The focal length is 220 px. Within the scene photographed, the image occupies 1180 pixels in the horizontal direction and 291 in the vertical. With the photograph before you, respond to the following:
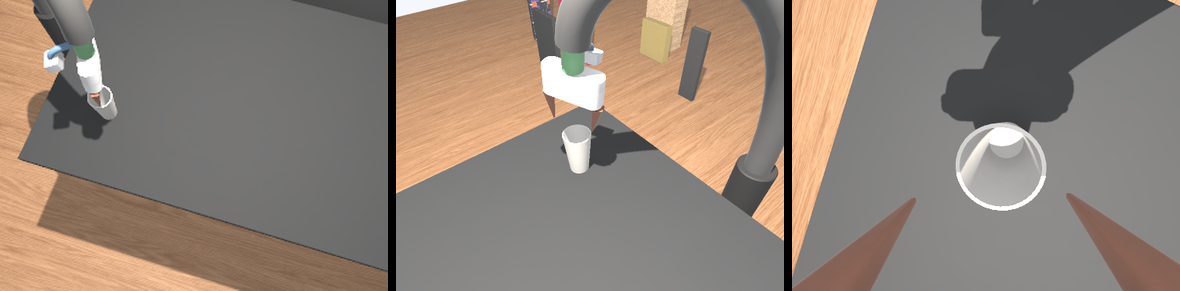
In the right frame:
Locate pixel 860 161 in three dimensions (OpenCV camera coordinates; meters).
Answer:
(-0.170, 0.021, 0.300)

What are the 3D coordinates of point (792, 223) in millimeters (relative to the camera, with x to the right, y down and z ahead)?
(-1264, 507, 1444)

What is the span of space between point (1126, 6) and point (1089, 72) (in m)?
0.070

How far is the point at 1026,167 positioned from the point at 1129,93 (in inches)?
5.64

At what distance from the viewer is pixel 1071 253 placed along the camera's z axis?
285mm

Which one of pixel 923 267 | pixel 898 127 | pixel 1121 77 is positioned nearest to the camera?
pixel 1121 77

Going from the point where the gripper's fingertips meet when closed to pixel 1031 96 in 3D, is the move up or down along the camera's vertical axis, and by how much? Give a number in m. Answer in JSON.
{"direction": "up", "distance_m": 0.088}

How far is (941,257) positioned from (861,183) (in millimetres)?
152

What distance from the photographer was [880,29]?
26.0cm

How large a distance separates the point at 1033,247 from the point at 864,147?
0.856ft

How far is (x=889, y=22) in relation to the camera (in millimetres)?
258

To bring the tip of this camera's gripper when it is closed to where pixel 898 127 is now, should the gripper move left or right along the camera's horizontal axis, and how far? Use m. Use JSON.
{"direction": "left", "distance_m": 0.114}

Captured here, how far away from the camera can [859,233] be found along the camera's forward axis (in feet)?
1.063

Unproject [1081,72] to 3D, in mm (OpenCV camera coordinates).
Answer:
(104, -80, 241)

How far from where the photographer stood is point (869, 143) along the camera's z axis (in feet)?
0.959

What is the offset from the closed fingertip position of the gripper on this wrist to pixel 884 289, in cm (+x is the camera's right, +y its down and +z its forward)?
(-15.8, 19.0, 20.9)

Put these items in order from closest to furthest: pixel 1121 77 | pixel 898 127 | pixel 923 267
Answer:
pixel 1121 77, pixel 898 127, pixel 923 267

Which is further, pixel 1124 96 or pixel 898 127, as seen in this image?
pixel 898 127

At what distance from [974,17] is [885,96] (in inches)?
5.60

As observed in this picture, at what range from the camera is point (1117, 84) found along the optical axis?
0.238 m

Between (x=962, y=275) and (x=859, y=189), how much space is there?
0.623 feet

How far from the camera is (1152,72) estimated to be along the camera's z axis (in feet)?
0.759

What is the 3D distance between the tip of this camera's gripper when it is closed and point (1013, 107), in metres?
0.151

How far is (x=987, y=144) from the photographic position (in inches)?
9.97

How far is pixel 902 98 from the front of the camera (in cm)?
27.4

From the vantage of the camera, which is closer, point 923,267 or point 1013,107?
point 1013,107
